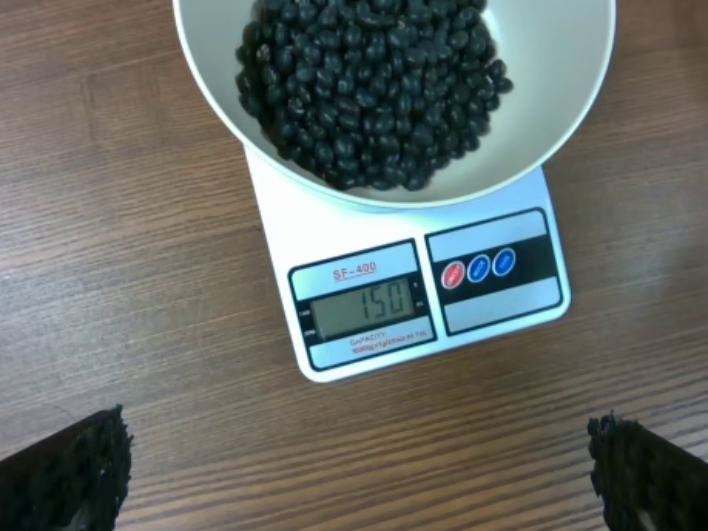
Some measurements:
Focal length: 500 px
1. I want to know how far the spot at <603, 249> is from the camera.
About 11.4 in
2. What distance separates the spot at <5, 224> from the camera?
About 10.7 in
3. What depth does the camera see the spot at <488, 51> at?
About 9.7 in
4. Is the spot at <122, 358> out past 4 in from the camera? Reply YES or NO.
YES
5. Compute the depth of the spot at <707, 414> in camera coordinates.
About 11.3 in
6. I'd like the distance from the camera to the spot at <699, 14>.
About 12.0 in
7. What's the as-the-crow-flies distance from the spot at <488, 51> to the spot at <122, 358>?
About 9.7 in
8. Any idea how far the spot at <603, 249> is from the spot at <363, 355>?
About 6.2 in
